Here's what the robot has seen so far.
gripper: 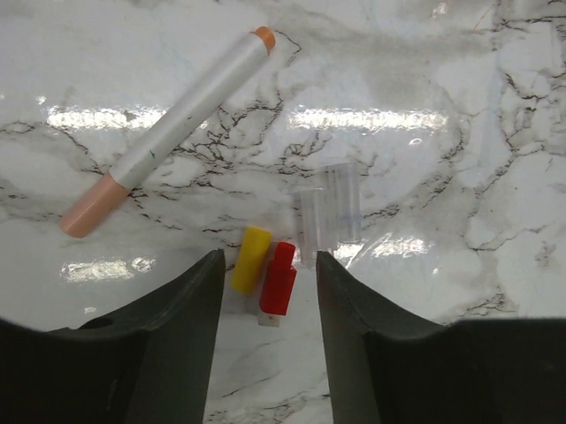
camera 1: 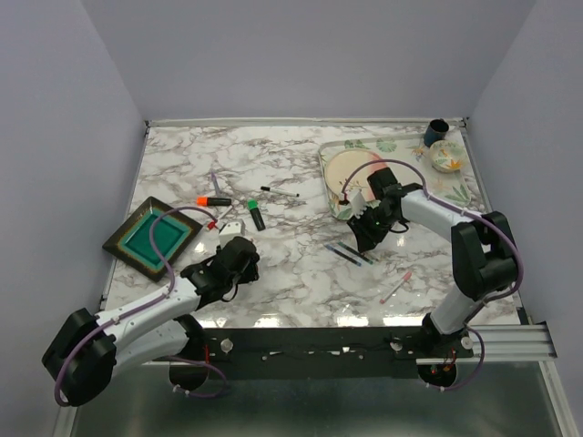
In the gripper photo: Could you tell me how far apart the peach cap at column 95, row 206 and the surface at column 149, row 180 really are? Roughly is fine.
1 inch

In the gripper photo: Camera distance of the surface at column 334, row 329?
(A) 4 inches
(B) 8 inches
A

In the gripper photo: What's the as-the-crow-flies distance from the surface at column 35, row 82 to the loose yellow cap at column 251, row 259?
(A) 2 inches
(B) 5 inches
B

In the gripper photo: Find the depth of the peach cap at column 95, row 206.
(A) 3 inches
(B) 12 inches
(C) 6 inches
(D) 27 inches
C

